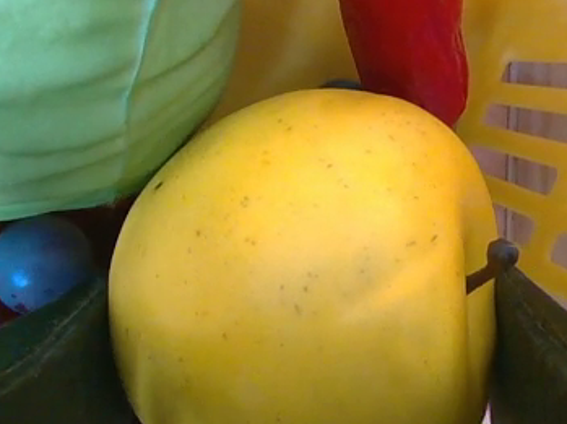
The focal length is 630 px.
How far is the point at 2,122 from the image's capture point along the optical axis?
9.1 cm

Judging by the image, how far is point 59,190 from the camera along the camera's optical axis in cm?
10.8

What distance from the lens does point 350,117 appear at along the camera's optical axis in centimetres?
10.9

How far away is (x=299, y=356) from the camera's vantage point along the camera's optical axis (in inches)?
3.82

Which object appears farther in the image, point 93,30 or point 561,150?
point 561,150

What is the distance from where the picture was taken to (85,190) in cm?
11.1

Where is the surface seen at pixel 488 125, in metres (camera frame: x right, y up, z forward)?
(0.060, 0.025, 0.181)

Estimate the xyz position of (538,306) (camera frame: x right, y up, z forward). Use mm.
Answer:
(44, -16, 107)

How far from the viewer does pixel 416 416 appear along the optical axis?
0.324 ft

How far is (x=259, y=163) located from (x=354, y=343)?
32 millimetres

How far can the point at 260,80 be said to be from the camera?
0.185 m

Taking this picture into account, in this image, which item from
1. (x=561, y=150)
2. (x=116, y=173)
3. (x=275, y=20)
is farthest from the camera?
(x=275, y=20)

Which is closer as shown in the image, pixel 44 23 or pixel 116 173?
pixel 44 23

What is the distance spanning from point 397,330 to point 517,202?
85 millimetres

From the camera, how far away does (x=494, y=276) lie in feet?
0.405

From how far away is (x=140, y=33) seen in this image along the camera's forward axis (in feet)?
0.309

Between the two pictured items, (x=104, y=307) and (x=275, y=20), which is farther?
(x=275, y=20)

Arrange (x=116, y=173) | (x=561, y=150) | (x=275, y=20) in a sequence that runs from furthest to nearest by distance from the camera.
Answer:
(x=275, y=20)
(x=561, y=150)
(x=116, y=173)

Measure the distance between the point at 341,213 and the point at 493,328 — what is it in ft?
0.145

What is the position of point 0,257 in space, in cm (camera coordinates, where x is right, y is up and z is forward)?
(-5.3, -0.9, 12.5)

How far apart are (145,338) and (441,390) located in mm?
48

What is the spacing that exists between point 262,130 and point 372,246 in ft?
0.091
